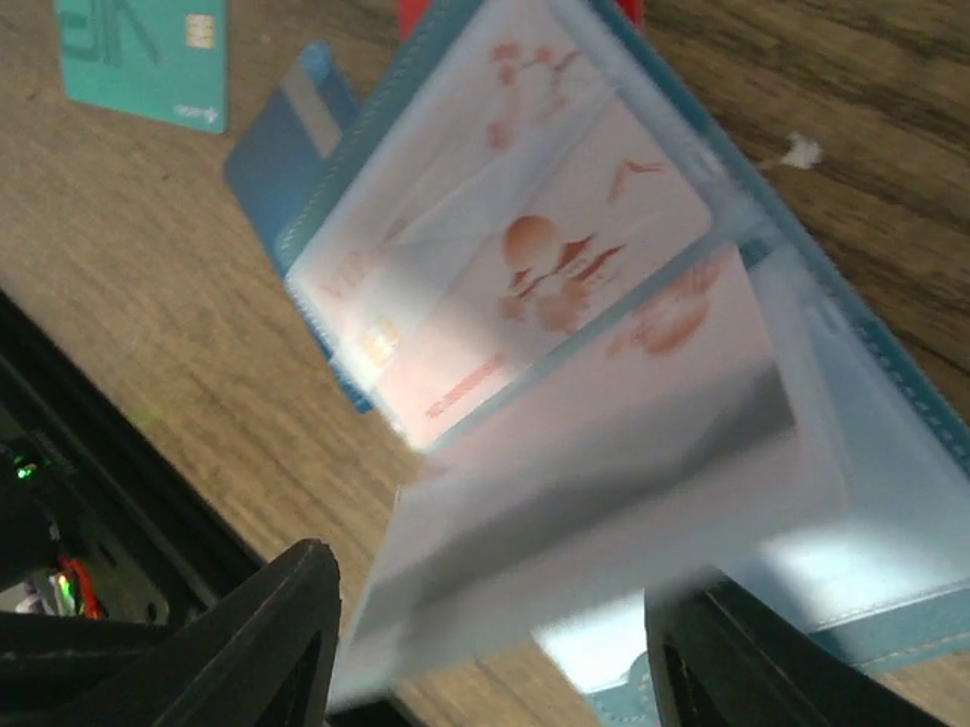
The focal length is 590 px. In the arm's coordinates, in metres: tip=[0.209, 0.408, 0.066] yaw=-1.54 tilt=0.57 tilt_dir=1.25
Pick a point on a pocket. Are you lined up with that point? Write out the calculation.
Pocket: pixel (514, 288)
Going straight down, the gripper lands at: (602, 468)
Error right in the image ~ -0.015 m
Error up in the image ~ 0.041 m
Image right, in the arm's axes = (cos(yaw), sin(yaw)) = (cos(-1.54), sin(-1.54)) = (0.031, -1.000)
Image up, in the arm's axes = (-sin(yaw), cos(yaw)) = (1.000, 0.031)
Move = error right * image right + error up * image up = -0.015 * (0.031, -1.000) + 0.041 * (1.000, 0.031) = (0.041, 0.016) m
Goal = tip + move = (0.209, 0.408) + (0.041, 0.016) = (0.250, 0.424) m
Length of the move = sqrt(0.041**2 + 0.016**2) = 0.044 m
Lined up (within 0.02 m)? 0.044 >= 0.02, so no
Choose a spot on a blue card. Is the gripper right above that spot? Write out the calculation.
Blue card: pixel (297, 143)
Going straight down, the gripper lands at: (602, 468)
Error right in the image ~ -0.088 m
Error up in the image ~ 0.075 m
Image right, in the arm's axes = (cos(yaw), sin(yaw)) = (cos(-1.54), sin(-1.54)) = (0.031, -1.000)
Image up, in the arm's axes = (-sin(yaw), cos(yaw)) = (1.000, 0.031)
Move = error right * image right + error up * image up = -0.088 * (0.031, -1.000) + 0.075 * (1.000, 0.031) = (0.072, 0.090) m
Goal = tip + move = (0.209, 0.408) + (0.072, 0.090) = (0.281, 0.498) m
Length of the move = sqrt(0.072**2 + 0.090**2) = 0.115 m
Lined up (within 0.02 m)? 0.115 >= 0.02, so no
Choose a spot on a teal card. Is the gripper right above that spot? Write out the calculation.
Teal card: pixel (143, 52)
Going straight down, the gripper lands at: (602, 468)
Error right in the image ~ -0.151 m
Error up in the image ~ 0.105 m
Image right, in the arm's axes = (cos(yaw), sin(yaw)) = (cos(-1.54), sin(-1.54)) = (0.031, -1.000)
Image up, in the arm's axes = (-sin(yaw), cos(yaw)) = (1.000, 0.031)
Move = error right * image right + error up * image up = -0.151 * (0.031, -1.000) + 0.105 * (1.000, 0.031) = (0.100, 0.154) m
Goal = tip + move = (0.209, 0.408) + (0.100, 0.154) = (0.309, 0.562) m
Length of the move = sqrt(0.100**2 + 0.154**2) = 0.184 m
Lined up (within 0.02 m)? 0.184 >= 0.02, so no
